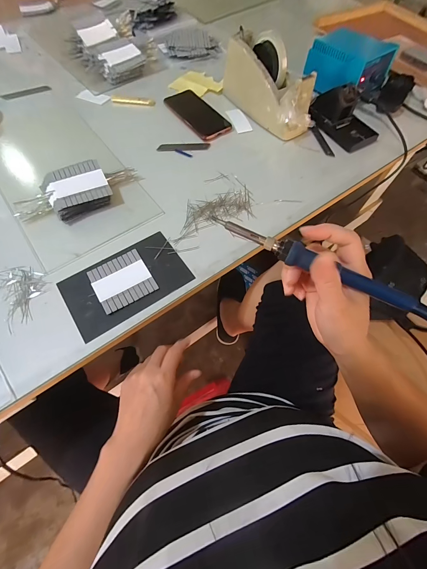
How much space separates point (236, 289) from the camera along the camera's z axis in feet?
2.537

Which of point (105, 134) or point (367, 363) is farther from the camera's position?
point (105, 134)

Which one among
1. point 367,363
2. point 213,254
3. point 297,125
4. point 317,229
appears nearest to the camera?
point 317,229

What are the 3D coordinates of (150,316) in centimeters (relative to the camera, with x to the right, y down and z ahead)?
(-8.8, 4.5, 36.4)

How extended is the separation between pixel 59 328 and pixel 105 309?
0.063m

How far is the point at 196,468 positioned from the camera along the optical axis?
24.0 cm

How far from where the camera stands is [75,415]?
0.475 meters

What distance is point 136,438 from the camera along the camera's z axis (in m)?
0.295

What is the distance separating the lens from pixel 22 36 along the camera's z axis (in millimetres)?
665

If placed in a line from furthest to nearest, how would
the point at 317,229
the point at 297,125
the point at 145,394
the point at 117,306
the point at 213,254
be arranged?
the point at 297,125 → the point at 213,254 → the point at 117,306 → the point at 145,394 → the point at 317,229

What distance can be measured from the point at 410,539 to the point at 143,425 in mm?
245

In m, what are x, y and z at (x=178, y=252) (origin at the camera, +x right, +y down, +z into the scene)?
(-0.055, -0.051, 0.410)

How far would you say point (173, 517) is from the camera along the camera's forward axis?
26.6 centimetres

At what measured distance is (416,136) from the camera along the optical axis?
53.9cm

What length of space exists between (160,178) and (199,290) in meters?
0.232

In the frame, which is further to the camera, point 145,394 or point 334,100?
point 334,100

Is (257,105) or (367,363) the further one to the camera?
(257,105)

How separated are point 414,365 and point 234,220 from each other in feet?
1.714

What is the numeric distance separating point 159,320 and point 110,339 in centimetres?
77.6

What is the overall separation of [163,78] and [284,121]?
0.341 m

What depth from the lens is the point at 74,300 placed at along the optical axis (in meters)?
0.365

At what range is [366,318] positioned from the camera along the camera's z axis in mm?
242

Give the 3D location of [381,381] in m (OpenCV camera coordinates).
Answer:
(0.174, 0.100, 0.270)
